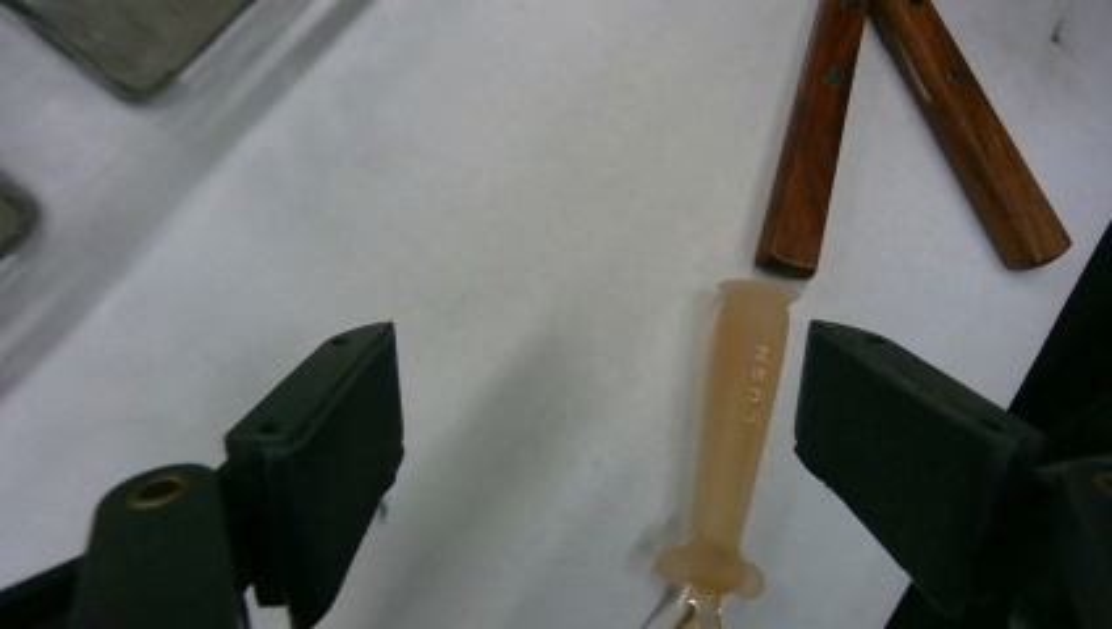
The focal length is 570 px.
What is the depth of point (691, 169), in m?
0.168
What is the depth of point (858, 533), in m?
0.154
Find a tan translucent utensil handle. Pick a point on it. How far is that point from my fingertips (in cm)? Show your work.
Where the fingertips would meet: at (604, 353), depth ≈ 11.4 cm
Tan translucent utensil handle: at (704, 564), depth ≈ 14.1 cm
Forward = object depth − fingertip depth = 14.1 − 11.4 = 2.7 cm
Right of the fingertips ≈ 2.7 cm
Down from the fingertips ≈ 5.4 cm
Straight-line distance = √(forward² + right² + down²) = √(2.7² + 2.7² + 5.4²) = 6.6 cm
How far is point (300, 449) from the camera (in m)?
0.065
